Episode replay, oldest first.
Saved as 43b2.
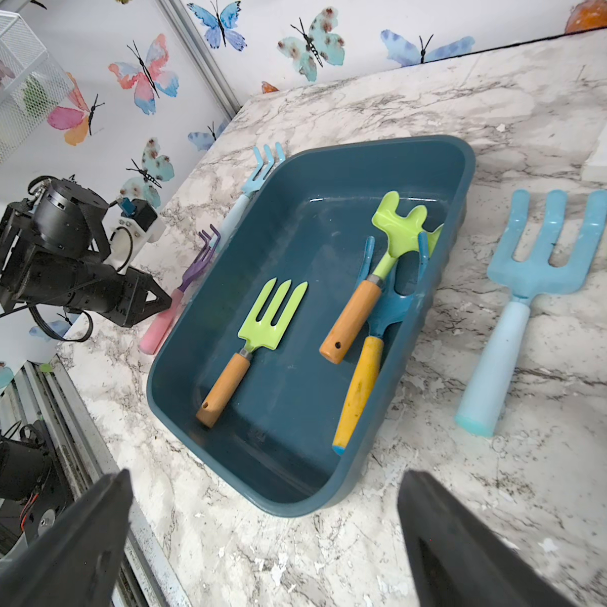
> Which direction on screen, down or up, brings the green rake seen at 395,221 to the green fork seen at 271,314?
Down
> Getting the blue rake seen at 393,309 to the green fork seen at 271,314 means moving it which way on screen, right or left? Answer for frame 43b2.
Left
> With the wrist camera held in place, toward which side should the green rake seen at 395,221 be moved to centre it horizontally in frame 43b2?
Left
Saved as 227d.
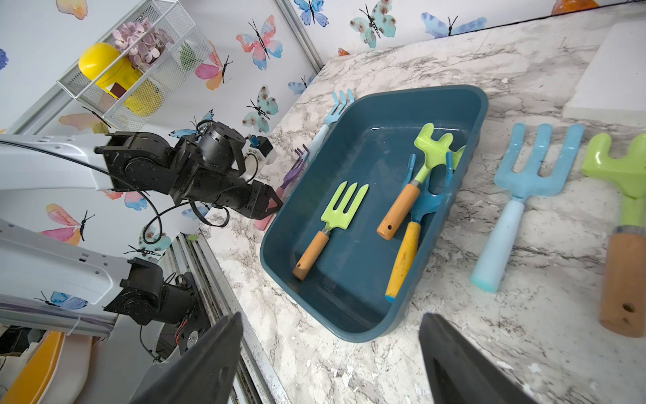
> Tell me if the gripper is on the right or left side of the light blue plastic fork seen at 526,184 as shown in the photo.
Left
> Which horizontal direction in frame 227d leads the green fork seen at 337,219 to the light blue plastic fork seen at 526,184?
Right
